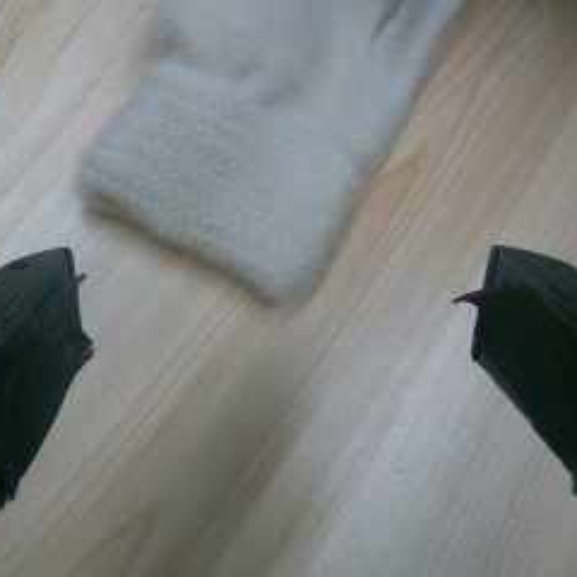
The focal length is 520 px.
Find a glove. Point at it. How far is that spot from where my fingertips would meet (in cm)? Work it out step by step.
Where the fingertips would meet: at (268, 266), depth ≈ 10.8 cm
Glove: at (232, 159), depth ≈ 16.0 cm
Ahead = object depth - fingertip depth = 16.0 - 10.8 = 5.2 cm
Right of the fingertips ≈ -0.9 cm
Down from the fingertips ≈ -3.5 cm
Straight-line distance = √(ahead² + right² + down²) = √(5.2² + (-0.9)² + (-3.5)²) = 6.3 cm
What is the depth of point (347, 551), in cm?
14.0
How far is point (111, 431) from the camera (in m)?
0.14
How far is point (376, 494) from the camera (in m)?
0.15
